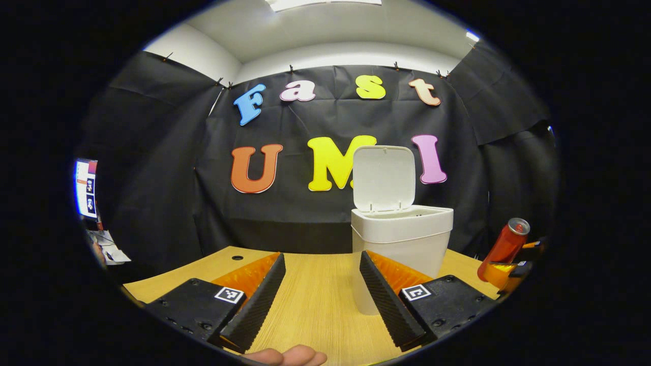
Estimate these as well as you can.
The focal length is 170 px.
Estimate how far from the lens the point at x=267, y=167 is.
(A) 1.589 m
(B) 6.717 m
(C) 0.773 m
(D) 3.267 m
C
How far off is the point at x=314, y=256 from whoever took this picture?
(A) 0.947 m
(B) 0.625 m
(C) 1.434 m
B
Of the point at x=354, y=126 and the point at x=386, y=173, which one is farther from the camera?
(A) the point at x=354, y=126
(B) the point at x=386, y=173
A
Kindly provide the distance between the point at x=375, y=162 and the point at x=319, y=197.
(A) 0.265 m
(B) 0.583 m
(C) 0.393 m
(D) 0.866 m
C
